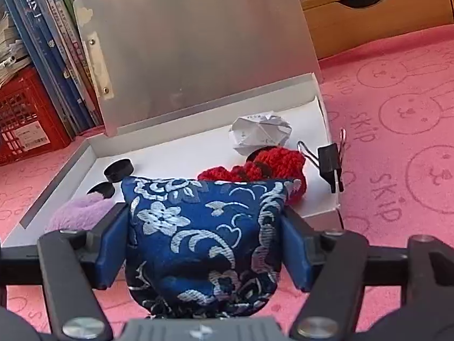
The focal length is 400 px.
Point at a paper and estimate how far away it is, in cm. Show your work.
Location: (253, 132)
Endpoints: (231, 140), (288, 123)
Span in pixels = √((288 - 231)² + (140 - 123)²) = 59 px
Physical span ≈ 5.4 cm
Distance = focal length · physical span / span in pixels = 400 · 5.4 / 59 = 36.6 cm
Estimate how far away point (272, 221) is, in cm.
11.8
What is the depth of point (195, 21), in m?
0.52
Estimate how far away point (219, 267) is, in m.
0.11
